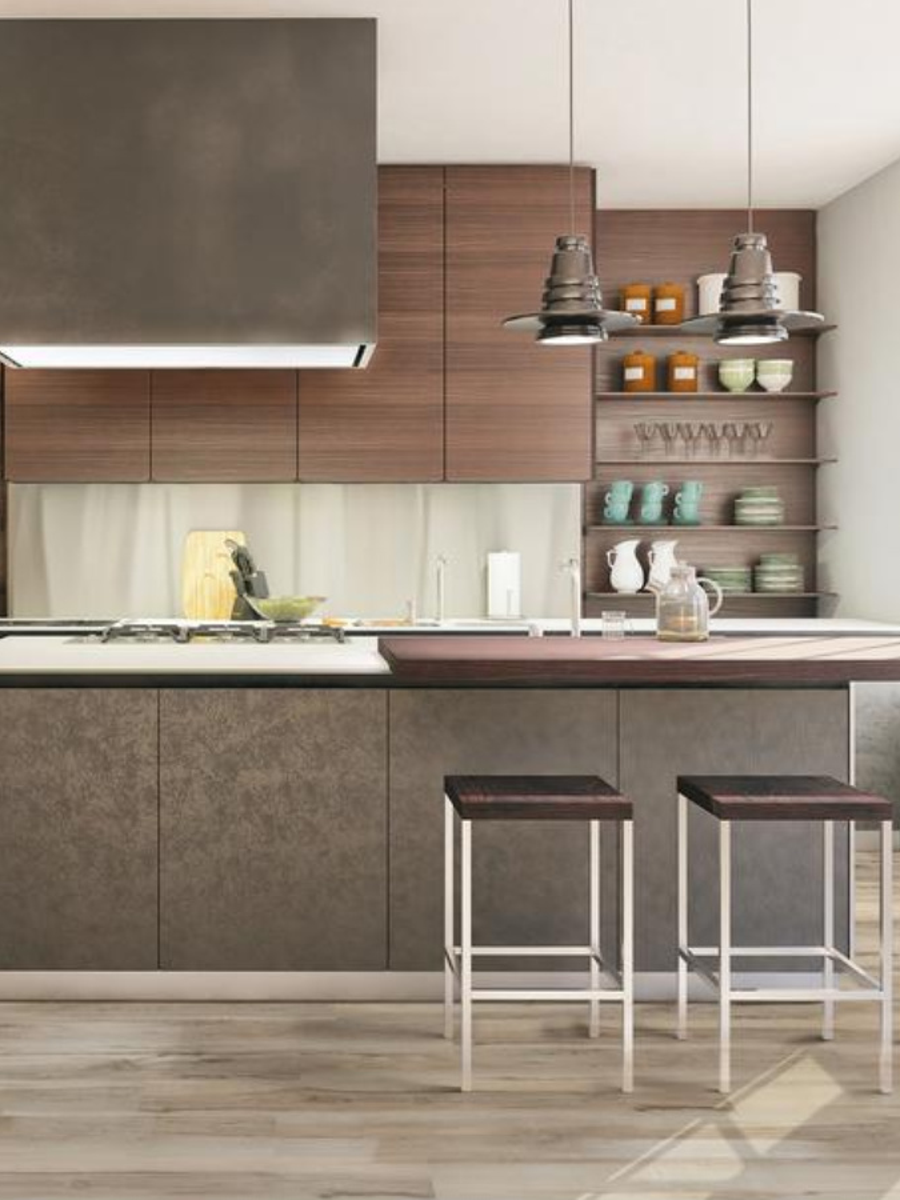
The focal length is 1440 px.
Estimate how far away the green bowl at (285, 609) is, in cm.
528.5
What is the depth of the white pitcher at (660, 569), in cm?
431.2
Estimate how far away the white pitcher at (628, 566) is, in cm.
683.2
